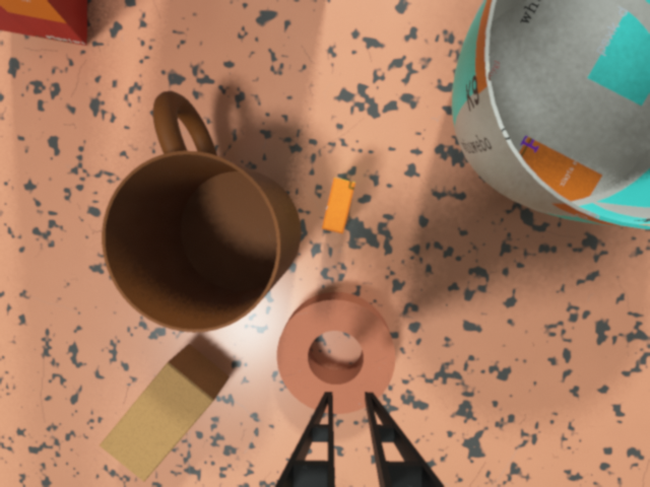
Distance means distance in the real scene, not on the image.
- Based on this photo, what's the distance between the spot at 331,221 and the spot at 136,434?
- 16.8 centimetres
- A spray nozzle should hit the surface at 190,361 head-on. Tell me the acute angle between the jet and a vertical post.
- 90 degrees
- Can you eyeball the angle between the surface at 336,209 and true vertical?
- 90 degrees
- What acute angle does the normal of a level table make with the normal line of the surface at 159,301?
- 90 degrees
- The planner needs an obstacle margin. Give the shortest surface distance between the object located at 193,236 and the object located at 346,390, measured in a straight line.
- 2.1 centimetres
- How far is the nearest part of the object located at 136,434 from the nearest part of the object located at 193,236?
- 4.1 centimetres
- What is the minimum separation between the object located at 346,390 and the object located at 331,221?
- 4.0 centimetres
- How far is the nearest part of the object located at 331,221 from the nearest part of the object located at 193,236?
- 1.6 centimetres
